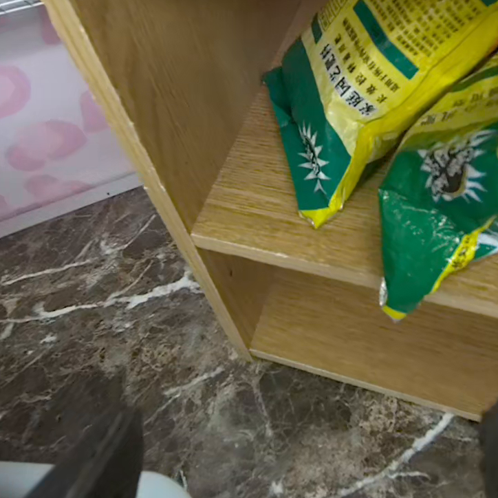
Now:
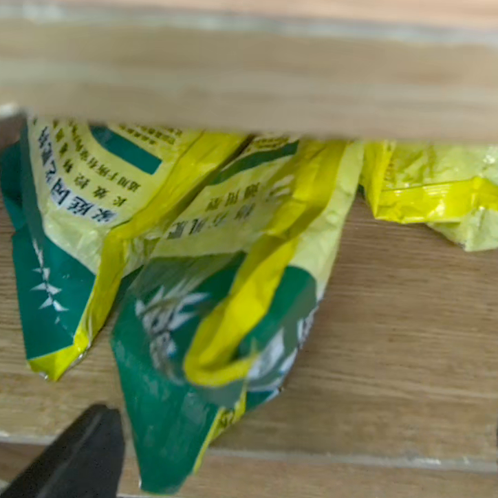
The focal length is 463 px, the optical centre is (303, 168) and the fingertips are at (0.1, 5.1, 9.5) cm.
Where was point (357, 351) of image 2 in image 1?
out of view
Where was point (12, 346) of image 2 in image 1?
[284, 203]
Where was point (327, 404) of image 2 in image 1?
out of view
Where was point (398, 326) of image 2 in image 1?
out of view
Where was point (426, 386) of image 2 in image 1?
out of view
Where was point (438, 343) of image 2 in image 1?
out of view
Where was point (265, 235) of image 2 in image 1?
out of view
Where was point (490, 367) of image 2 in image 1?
out of view
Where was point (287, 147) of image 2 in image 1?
out of view
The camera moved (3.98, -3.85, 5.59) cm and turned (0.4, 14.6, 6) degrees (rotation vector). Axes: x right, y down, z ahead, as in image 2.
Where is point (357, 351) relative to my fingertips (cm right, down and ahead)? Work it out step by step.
Same point in image 1: out of view, so can't triangulate
Depth: about 17.2 cm
Right of the camera: about 2.0 cm
Down from the camera: about 6.4 cm
Offset = (right, down, depth) - fingertips = (2.0, 6.4, 17.2) - (0.1, 5.1, 9.5) = (1.9, 1.3, 7.7) cm
Would the fingertips close on that exact spot? no
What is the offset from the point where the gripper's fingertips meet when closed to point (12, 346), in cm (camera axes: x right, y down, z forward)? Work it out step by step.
Same point in image 1: (284, 203)
Lens distortion: small
Corrected for the turn = (284, 203) rotated by (-0.4, -14.6, -6) degrees = (166, 216)
Shift in x = 166 - 12 = 154 px
Pixels from centre = 166 - 303 = -137 px
Depth = (focal length * move right - pixels from centre * move ahead) / shift = (463 * 3.98 - (-137) * 5.59) / 154 = (1842.74 - (-765.83)) / 154 = 2608.57 / 154 = 16.9 cm
Right of the camera: about -10.6 cm
Down from the camera: about 6.1 cm
Offset = (right, down, depth) - fingertips = (-10.6, 6.1, 16.9) - (0.1, 5.1, 9.5) = (-10.7, 1.0, 7.4) cm
Would the fingertips close on that exact spot? no
